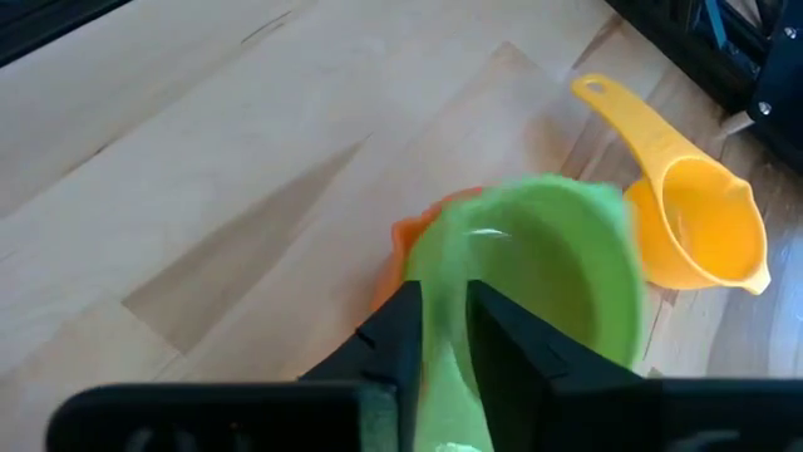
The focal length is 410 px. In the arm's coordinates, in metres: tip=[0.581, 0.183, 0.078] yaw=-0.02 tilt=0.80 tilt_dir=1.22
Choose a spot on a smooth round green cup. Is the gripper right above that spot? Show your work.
Smooth round green cup: at (533, 237)
Spot straight below the gripper: (449, 296)
Error right in the picture ~ 0.038 m
Error up in the picture ~ 0.026 m
Picture right, in the arm's axes = (cos(yaw), sin(yaw)) = (cos(-0.02), sin(-0.02)) = (1.000, -0.020)
Picture up, in the arm's axes = (-sin(yaw), cos(yaw)) = (0.020, 1.000)
Move = error right * picture right + error up * picture up = 0.038 * (1.000, -0.020) + 0.026 * (0.020, 1.000) = (0.039, 0.025) m
Goal = tip + move = (0.581, 0.183) + (0.039, 0.025) = (0.620, 0.208) m
Distance to move = sqrt(0.039**2 + 0.025**2) = 0.046 m
Lined up (within 0.02 m)? 0.046 >= 0.02, so no
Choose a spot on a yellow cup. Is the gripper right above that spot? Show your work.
Yellow cup: at (700, 236)
Spot straight below the gripper: (449, 296)
Error right in the picture ~ 0.188 m
Error up in the picture ~ 0.060 m
Picture right, in the arm's axes = (cos(yaw), sin(yaw)) = (cos(-0.02), sin(-0.02)) = (1.000, -0.020)
Picture up, in the arm's axes = (-sin(yaw), cos(yaw)) = (0.020, 1.000)
Move = error right * picture right + error up * picture up = 0.188 * (1.000, -0.020) + 0.060 * (0.020, 1.000) = (0.189, 0.056) m
Goal = tip + move = (0.581, 0.183) + (0.189, 0.056) = (0.770, 0.239) m
Distance to move = sqrt(0.189**2 + 0.056**2) = 0.197 m
Lined up (within 0.02 m)? 0.197 >= 0.02, so no
